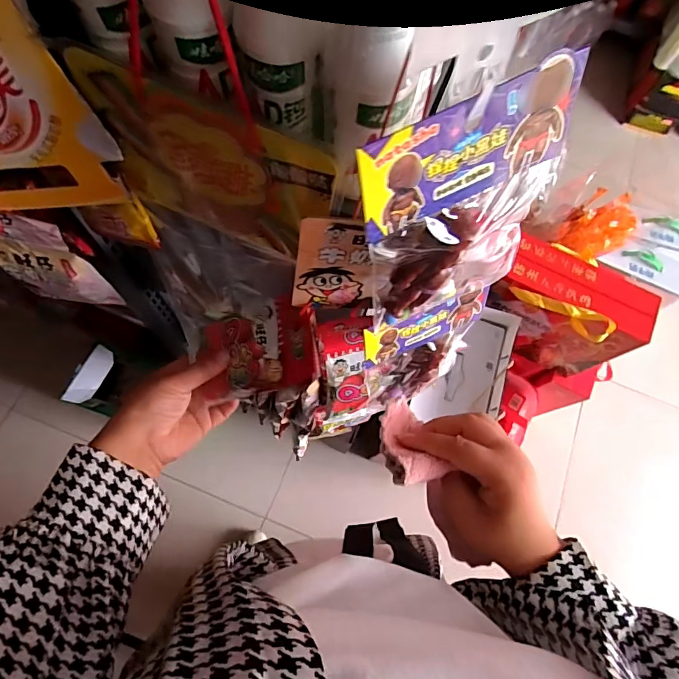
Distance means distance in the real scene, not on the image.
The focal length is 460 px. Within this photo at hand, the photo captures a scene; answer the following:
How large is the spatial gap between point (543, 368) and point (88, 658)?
1211mm

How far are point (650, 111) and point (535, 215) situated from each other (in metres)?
1.241

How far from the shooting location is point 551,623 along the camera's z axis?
1.023 ft

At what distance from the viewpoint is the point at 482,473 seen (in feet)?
1.118

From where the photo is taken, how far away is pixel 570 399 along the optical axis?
1.246m

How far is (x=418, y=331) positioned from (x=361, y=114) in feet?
0.663

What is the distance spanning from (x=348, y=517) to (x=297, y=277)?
118.0cm

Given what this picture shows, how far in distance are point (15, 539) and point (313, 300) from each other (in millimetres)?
268

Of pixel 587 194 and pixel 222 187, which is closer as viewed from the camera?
pixel 222 187

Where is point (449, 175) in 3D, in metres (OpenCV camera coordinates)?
(0.055, -0.083, 0.233)

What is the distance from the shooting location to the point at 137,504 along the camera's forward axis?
362 millimetres

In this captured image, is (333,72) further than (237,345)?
No

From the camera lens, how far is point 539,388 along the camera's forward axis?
1292mm

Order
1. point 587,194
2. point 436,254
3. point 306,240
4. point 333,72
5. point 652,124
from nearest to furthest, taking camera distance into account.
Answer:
point 333,72
point 436,254
point 306,240
point 587,194
point 652,124

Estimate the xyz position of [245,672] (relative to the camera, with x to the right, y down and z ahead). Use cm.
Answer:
(-3.8, 13.4, 18.6)

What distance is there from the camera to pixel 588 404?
1.834 meters

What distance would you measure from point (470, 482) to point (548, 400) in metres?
1.052

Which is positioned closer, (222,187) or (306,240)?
(306,240)

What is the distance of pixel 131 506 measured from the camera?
0.358m

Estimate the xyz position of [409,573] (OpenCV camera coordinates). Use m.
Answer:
(0.050, 0.168, 0.331)

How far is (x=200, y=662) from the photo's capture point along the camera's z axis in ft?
0.648

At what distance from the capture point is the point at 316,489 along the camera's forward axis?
56.05 inches

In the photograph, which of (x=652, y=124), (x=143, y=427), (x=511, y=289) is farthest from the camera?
(x=652, y=124)
